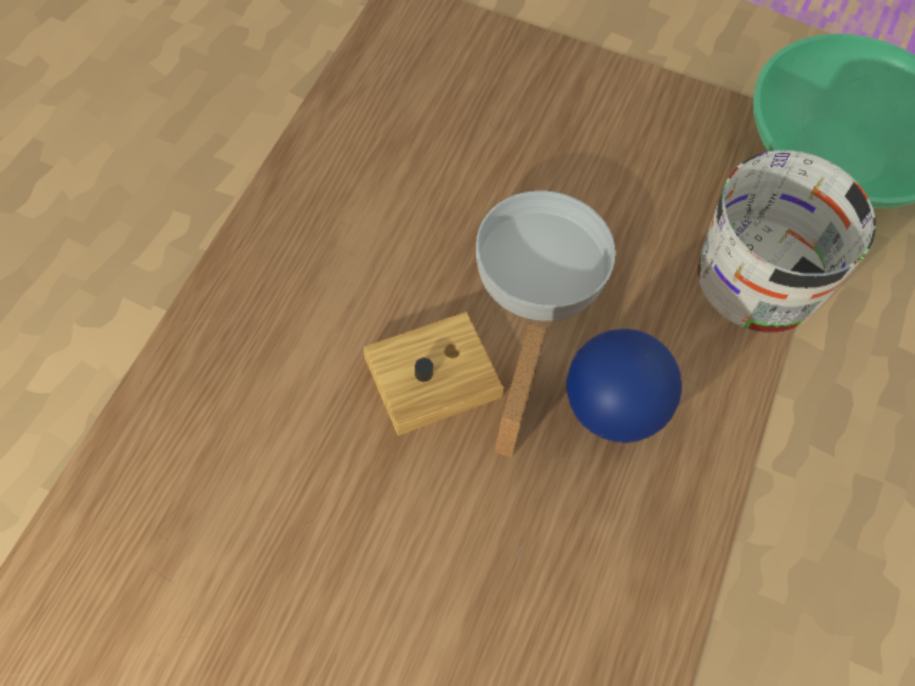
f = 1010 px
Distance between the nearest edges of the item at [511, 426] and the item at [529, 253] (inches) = 1.1
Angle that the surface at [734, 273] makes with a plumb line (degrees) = 3
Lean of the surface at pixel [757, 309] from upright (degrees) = 4
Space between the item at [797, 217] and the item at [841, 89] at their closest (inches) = 0.4
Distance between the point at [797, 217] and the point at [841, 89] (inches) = 5.3
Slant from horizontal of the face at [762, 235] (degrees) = 0
